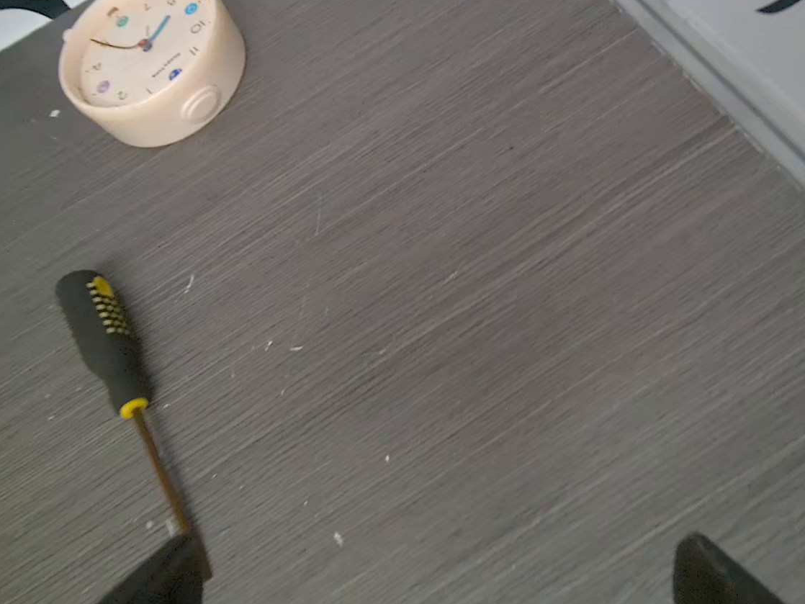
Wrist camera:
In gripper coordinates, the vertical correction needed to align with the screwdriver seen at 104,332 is 70 mm down.
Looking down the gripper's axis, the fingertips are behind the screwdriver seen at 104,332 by 182 mm.
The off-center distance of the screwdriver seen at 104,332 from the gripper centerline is 203 mm to the left.
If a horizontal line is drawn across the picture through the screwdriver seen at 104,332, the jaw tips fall below it.
